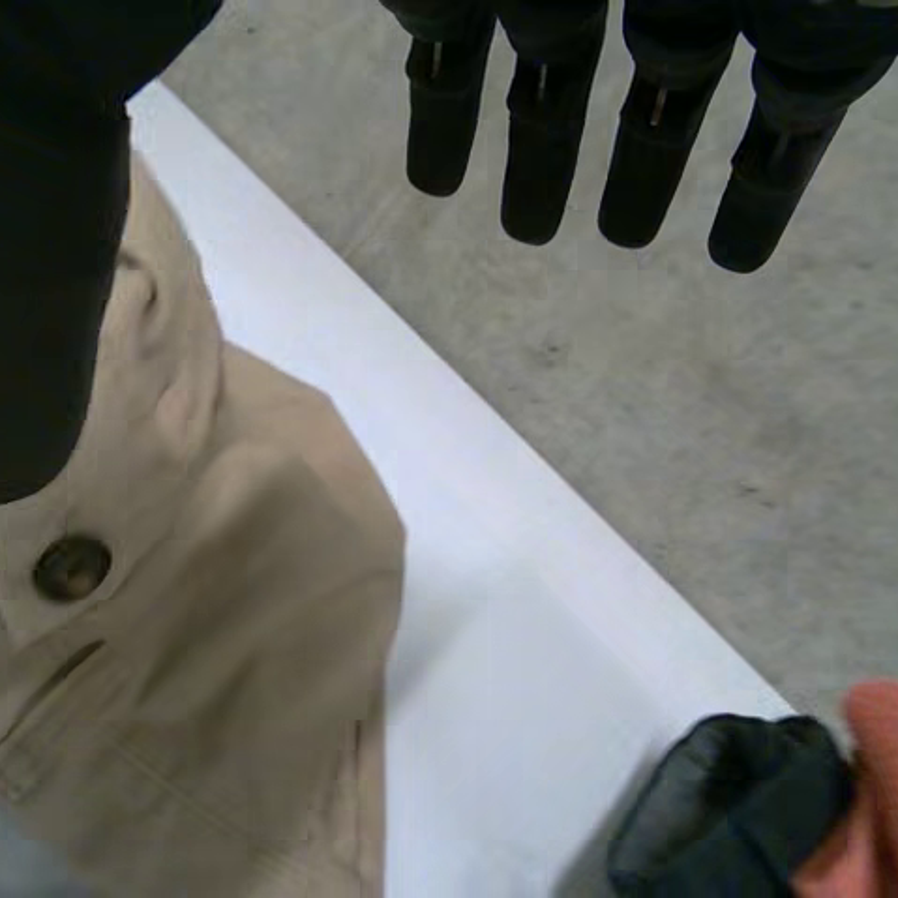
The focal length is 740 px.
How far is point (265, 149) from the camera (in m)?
0.73
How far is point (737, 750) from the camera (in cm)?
36.2
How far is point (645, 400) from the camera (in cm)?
62.7
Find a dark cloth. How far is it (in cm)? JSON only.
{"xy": [728, 833], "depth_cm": 25.4}
